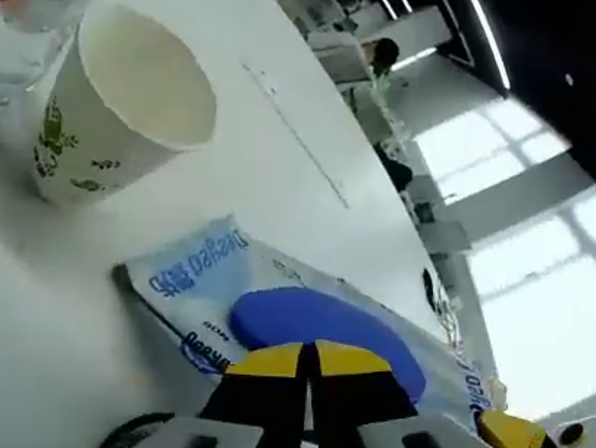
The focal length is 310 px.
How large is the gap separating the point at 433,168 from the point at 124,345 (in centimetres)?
405.5

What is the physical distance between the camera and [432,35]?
4.55 m

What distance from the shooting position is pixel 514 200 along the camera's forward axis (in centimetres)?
253.6

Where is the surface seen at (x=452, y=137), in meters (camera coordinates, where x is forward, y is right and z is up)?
(3.824, 2.158, 1.187)

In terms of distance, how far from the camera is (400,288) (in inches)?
25.07

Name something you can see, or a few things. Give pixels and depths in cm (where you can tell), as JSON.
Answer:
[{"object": "white-and-blue tissue pack", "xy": [284, 312]}, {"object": "paper cup", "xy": [126, 102], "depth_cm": 12.1}]

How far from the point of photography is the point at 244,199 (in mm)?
270

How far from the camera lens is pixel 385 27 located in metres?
4.62

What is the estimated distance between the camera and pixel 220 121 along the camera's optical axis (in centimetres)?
28.3

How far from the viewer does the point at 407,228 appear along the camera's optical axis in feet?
3.49

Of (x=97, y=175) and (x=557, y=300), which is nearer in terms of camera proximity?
(x=97, y=175)

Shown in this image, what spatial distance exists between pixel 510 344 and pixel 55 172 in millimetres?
2585

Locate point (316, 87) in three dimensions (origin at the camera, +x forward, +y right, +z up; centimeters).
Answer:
(69.6, 4.4, 32.7)

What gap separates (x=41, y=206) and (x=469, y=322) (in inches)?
103.01

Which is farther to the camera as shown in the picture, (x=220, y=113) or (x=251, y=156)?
(x=251, y=156)

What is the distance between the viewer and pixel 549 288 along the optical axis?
1844 millimetres

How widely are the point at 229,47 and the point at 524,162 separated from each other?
364.0 centimetres

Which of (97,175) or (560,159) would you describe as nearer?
(97,175)
